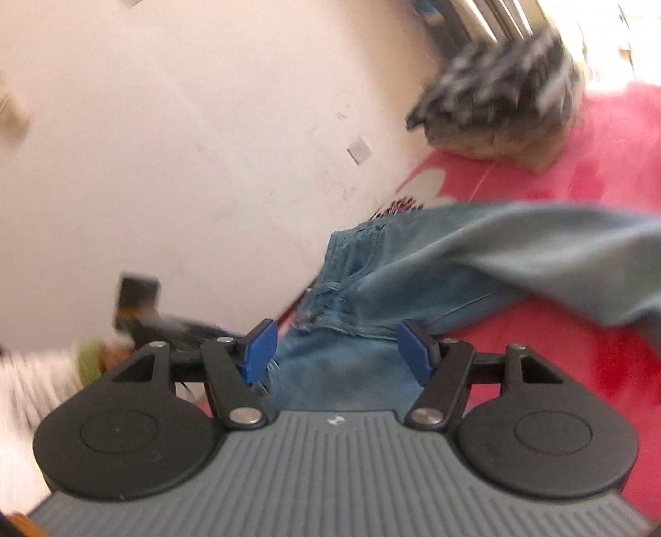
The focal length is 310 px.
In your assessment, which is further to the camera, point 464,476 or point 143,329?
point 143,329

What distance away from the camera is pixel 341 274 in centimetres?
48.8

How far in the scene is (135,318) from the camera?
0.911 feet

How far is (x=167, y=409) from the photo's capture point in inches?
2.27

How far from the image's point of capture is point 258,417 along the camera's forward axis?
6.0 centimetres

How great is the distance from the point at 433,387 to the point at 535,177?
43.0cm

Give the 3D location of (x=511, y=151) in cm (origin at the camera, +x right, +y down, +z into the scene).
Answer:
(25.4, -18.7, 37.1)

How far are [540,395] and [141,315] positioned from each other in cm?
34.4

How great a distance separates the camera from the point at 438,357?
9.5cm

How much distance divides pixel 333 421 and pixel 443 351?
0.177 ft

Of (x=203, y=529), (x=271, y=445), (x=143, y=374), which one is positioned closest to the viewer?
(x=203, y=529)

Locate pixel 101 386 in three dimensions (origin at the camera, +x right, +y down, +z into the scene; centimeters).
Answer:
(-6.2, 2.8, 6.0)

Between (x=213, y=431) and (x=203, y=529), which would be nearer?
(x=203, y=529)

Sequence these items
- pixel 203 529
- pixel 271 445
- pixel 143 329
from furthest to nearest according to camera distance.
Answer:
pixel 143 329 → pixel 271 445 → pixel 203 529

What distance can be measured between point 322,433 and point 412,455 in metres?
0.018

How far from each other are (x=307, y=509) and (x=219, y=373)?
49 mm

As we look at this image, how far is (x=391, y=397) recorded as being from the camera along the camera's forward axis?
32.3 centimetres

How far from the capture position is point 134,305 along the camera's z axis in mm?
284

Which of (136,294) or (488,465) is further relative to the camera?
(136,294)

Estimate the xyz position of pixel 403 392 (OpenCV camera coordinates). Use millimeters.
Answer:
(73, 123, 319)

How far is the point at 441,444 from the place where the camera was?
0.171 ft

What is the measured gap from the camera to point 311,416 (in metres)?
0.062
